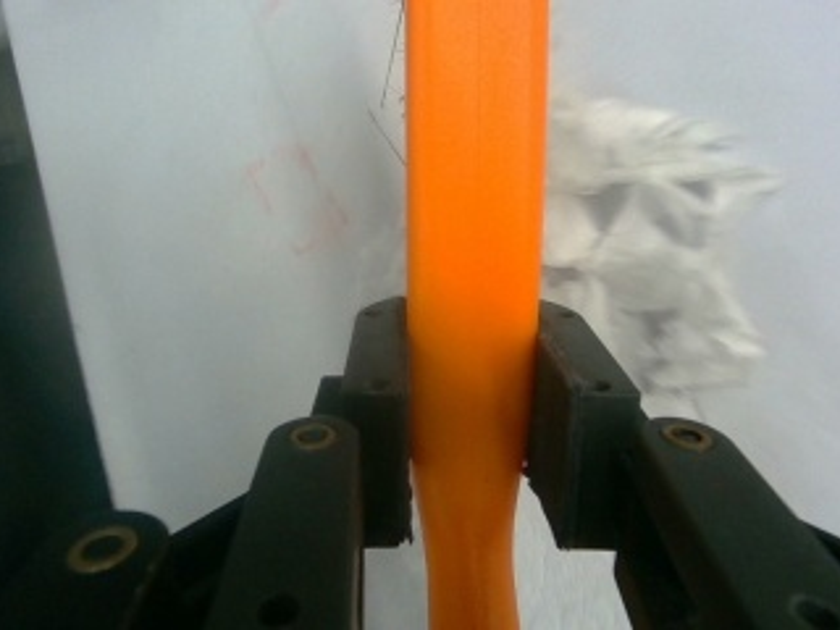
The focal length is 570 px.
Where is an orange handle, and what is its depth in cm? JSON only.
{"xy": [473, 38], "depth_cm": 8.0}
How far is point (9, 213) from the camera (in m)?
0.331
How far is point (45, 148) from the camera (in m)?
0.240
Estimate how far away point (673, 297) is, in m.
0.200
